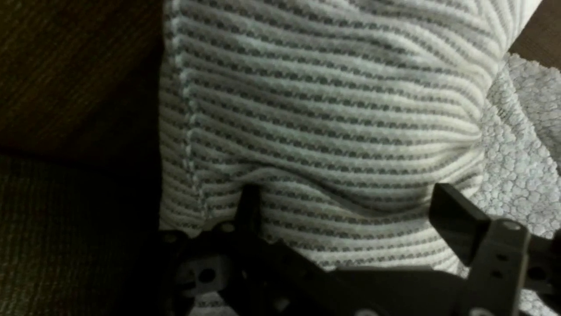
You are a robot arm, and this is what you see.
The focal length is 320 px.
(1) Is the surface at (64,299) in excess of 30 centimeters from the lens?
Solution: no
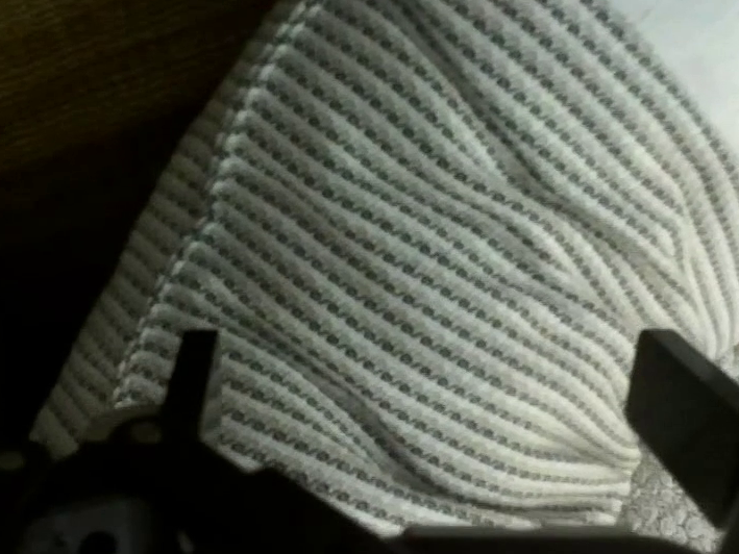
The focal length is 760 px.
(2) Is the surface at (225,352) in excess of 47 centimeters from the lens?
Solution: no
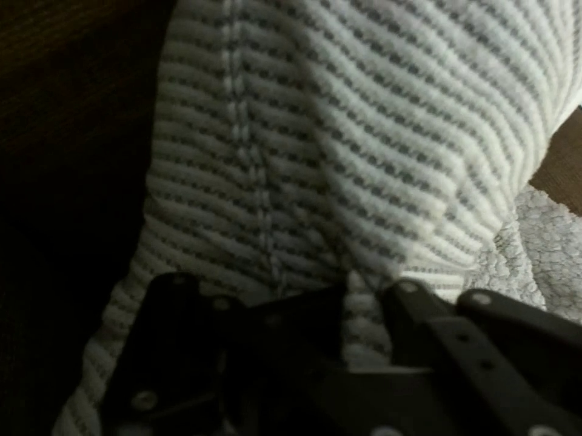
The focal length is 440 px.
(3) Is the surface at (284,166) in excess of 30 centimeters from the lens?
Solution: no
